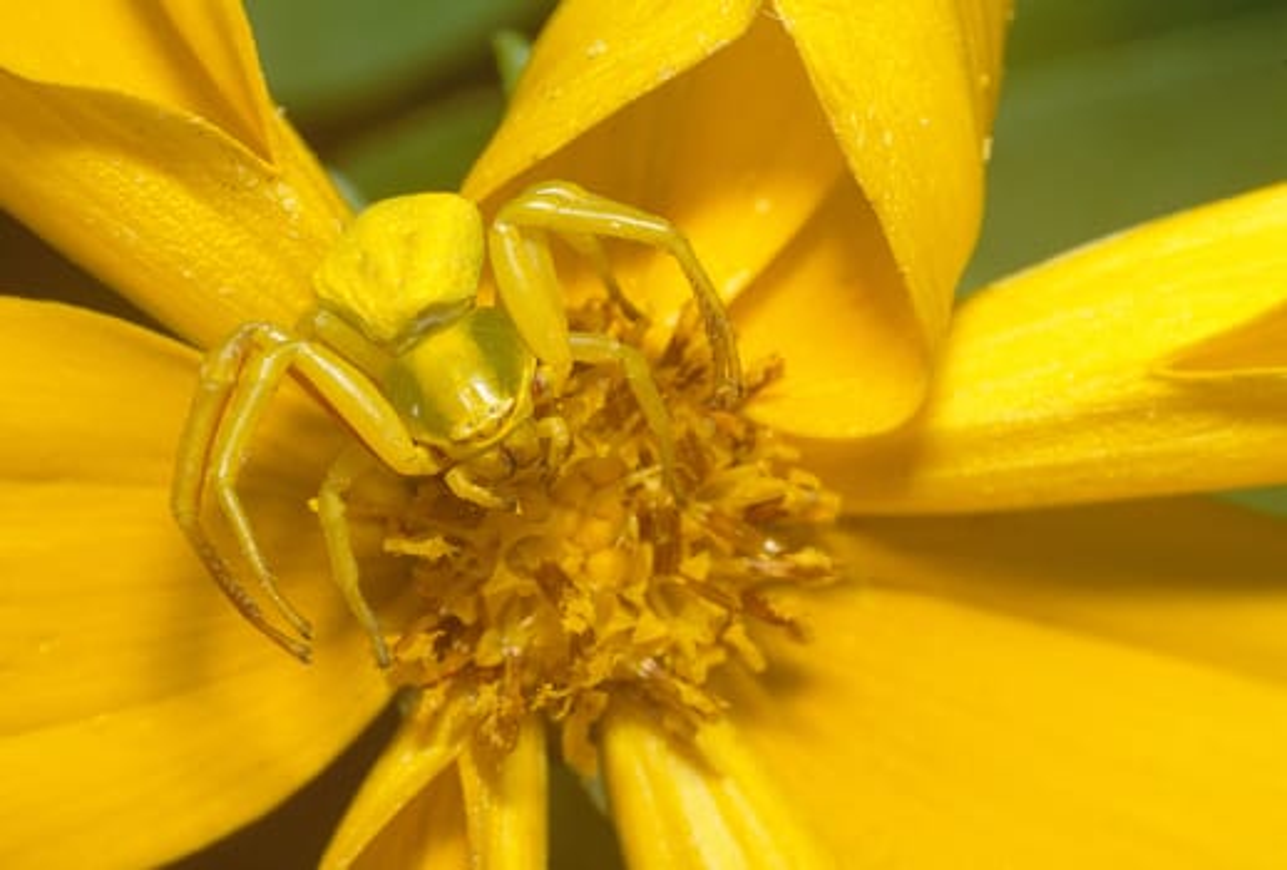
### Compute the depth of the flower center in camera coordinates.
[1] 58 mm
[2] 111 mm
[2] 111 mm

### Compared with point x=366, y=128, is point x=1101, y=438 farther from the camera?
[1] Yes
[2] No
[2] No

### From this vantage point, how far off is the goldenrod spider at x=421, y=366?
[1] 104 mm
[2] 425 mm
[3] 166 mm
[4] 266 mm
[1] 104 mm

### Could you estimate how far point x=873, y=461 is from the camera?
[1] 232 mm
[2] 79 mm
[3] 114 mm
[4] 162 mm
[3] 114 mm

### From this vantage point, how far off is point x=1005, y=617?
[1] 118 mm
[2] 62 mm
[1] 118 mm

